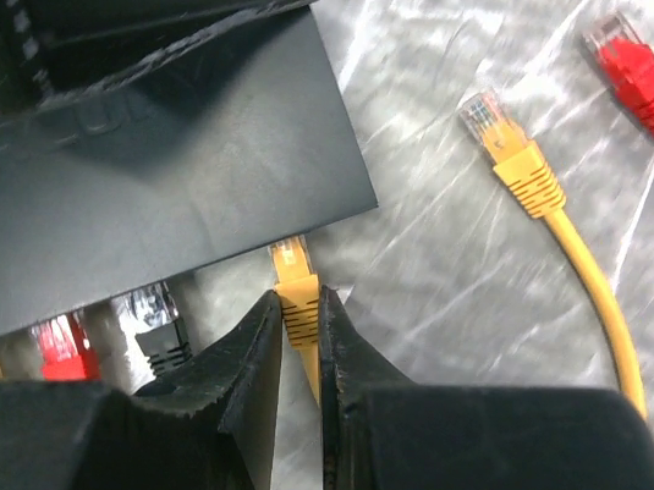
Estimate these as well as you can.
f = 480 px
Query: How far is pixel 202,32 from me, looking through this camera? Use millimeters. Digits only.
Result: 111
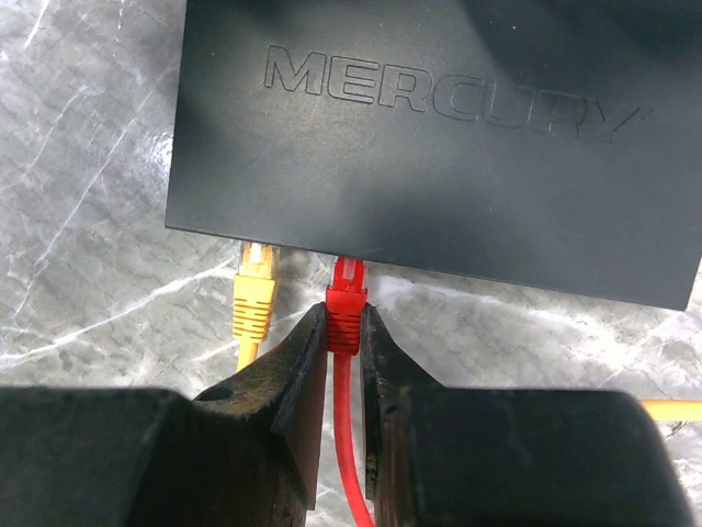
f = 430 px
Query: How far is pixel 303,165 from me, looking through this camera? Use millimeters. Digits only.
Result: 122
